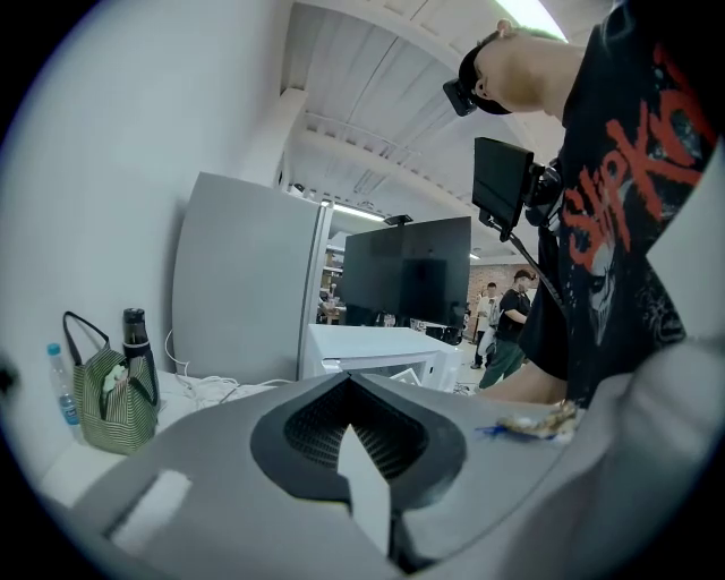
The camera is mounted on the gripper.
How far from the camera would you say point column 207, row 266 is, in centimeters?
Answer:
45.8 centimeters, roughly.
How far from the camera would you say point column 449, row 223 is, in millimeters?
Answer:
It's about 1043 millimeters away.
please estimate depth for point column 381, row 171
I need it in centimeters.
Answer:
I'd say 204.7 centimeters.
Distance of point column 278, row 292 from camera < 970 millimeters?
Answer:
yes
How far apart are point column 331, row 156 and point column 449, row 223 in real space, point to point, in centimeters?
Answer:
~207.5 centimeters
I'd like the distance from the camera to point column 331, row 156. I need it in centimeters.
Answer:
Looks like 209.3 centimeters.
